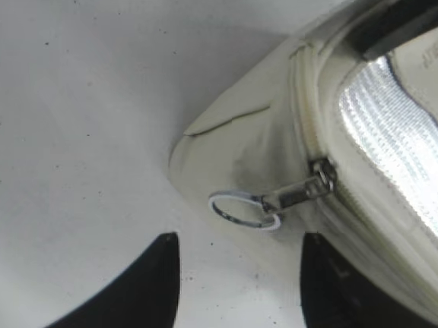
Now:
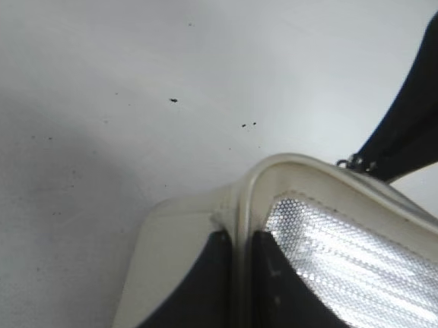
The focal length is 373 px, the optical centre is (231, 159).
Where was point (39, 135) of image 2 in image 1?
out of view
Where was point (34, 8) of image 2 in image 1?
out of view
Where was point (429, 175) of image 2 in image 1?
out of view
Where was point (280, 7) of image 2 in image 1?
out of view
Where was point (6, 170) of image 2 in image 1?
out of view
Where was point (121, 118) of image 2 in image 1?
out of view
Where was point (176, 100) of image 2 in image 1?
out of view
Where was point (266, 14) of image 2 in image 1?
out of view
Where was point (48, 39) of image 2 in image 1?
out of view
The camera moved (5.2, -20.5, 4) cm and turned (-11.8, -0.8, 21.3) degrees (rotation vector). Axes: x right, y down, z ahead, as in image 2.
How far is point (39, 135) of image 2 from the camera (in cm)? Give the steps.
Match in image 1: out of view, so can't triangulate
Depth by eye: about 22.2 cm
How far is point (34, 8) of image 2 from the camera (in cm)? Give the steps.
Match in image 1: out of view, so can't triangulate
Depth by eye: about 23.2 cm
